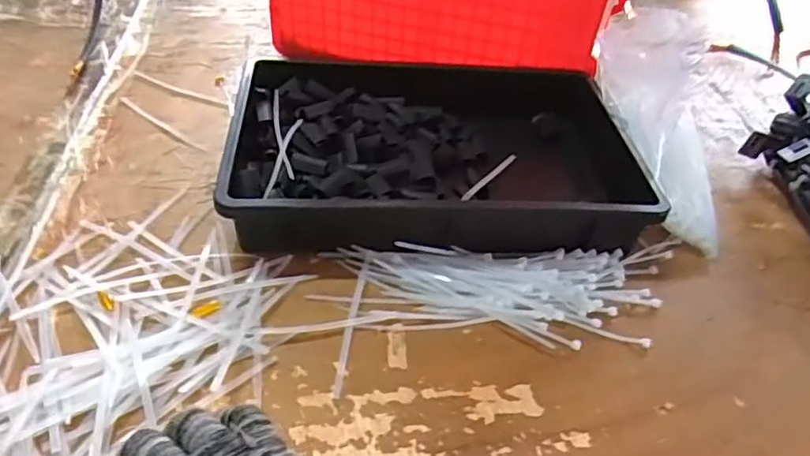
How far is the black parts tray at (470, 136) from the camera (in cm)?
61.8
